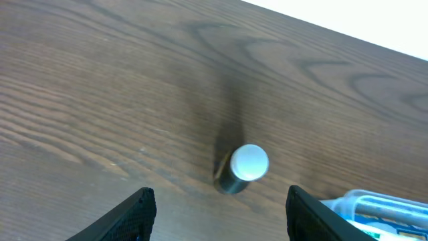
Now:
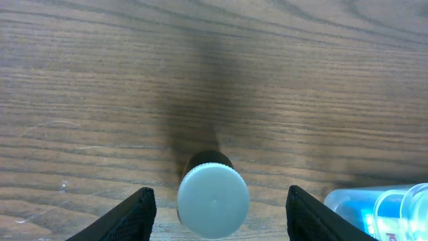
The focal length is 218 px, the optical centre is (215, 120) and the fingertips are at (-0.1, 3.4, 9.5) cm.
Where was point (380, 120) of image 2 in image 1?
[356, 165]
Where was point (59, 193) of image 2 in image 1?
[138, 153]
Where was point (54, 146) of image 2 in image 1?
[142, 124]
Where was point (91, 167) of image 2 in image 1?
[161, 143]
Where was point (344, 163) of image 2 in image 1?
[324, 186]
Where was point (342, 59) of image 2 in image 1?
[338, 117]
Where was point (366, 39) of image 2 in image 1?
[359, 108]
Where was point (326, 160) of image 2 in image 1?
[313, 181]
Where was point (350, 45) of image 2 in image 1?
[346, 108]
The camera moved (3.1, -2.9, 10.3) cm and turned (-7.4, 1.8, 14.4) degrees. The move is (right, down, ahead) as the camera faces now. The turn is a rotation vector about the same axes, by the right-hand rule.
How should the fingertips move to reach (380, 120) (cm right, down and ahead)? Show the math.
Same point in image 1: (356, 165)
Lens distortion: small
With the camera's turn undone = (356, 165) rotated by (7.4, -1.8, -14.4) degrees = (349, 102)
Parallax in x = 349 - 380 = -31 px
Pixels from centre = 349 - 215 = 134 px
Depth = (focal length * move right - pixels from centre * move ahead) / parallax = (218 * 3.1 - 134 * 10.3) / (-31) = (675.8 - 1380.2) / (-31) = -704.4 / (-31) = 22.7 cm
Right of the camera: about 17.4 cm
Down from the camera: about 0.0 cm
Offset = (right, down, depth) - fingertips = (17.4, 0.0, 22.7) - (-0.1, 3.4, 9.5) = (17.5, -3.4, 13.2) cm
Between the fingers? no
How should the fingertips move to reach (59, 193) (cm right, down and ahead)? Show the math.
Same point in image 1: (138, 153)
Lens distortion: small
With the camera's turn undone = (138, 153) rotated by (7.4, -1.8, -14.4) degrees = (139, 144)
Parallax in x = 139 - 59 = 80 px
Pixels from centre = 139 - 215 = -76 px
Depth = (focal length * move right - pixels from centre * move ahead) / parallax = (218 * 3.1 - (-76) * 10.3) / 80 = (675.8 - (-782.8)) / 80 = 1458.6 / 80 = 18.2 cm
Right of the camera: about -13.2 cm
Down from the camera: about 6.1 cm
Offset = (right, down, depth) - fingertips = (-13.2, 6.1, 18.2) - (-0.1, 3.4, 9.5) = (-13.1, 2.7, 8.7) cm
Between the fingers? no
